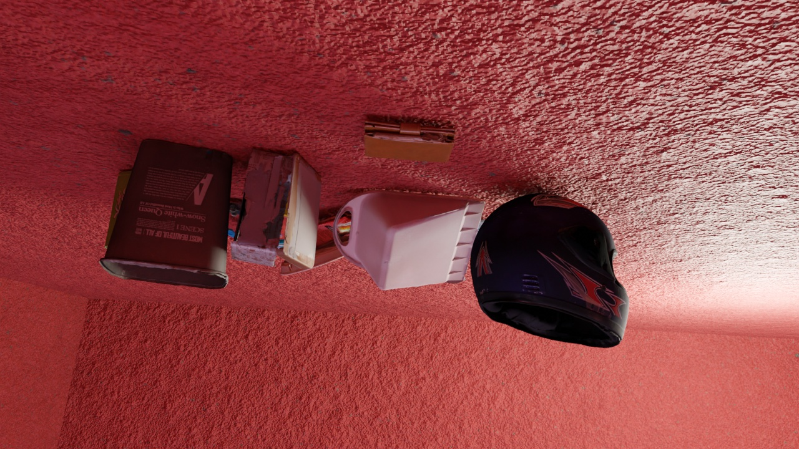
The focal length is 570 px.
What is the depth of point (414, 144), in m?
0.832
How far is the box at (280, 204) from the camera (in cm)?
98.5
